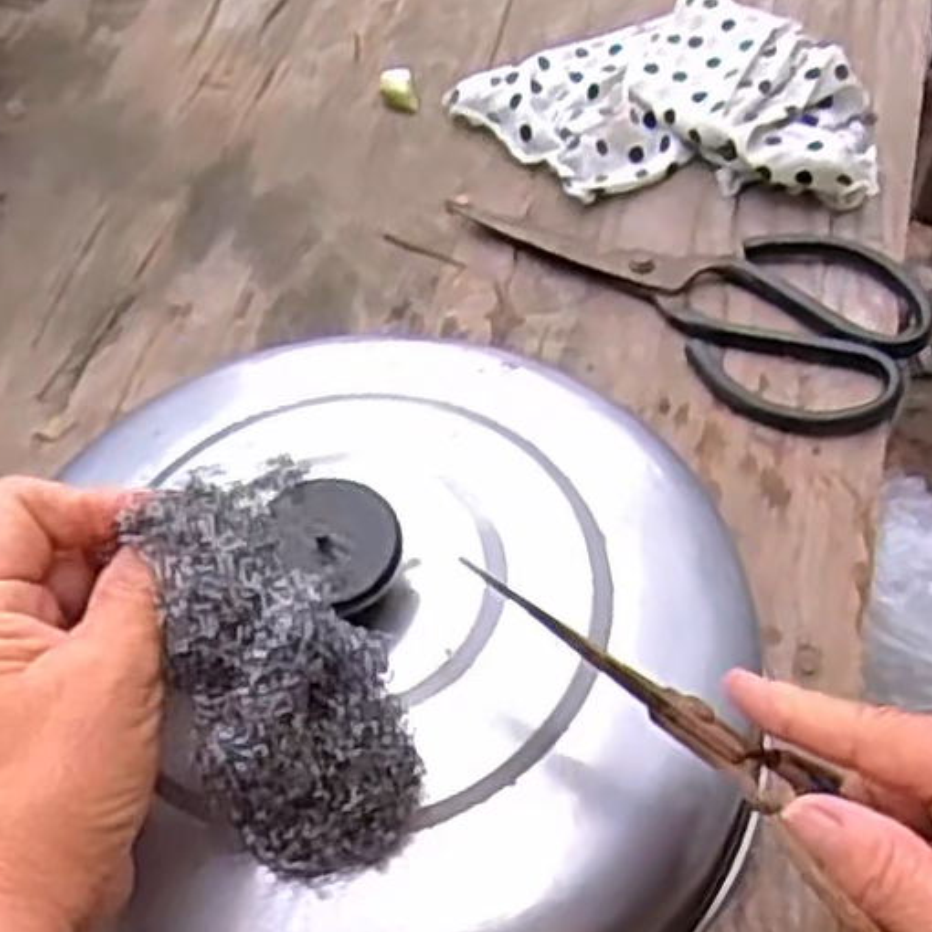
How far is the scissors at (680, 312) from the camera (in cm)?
61.2
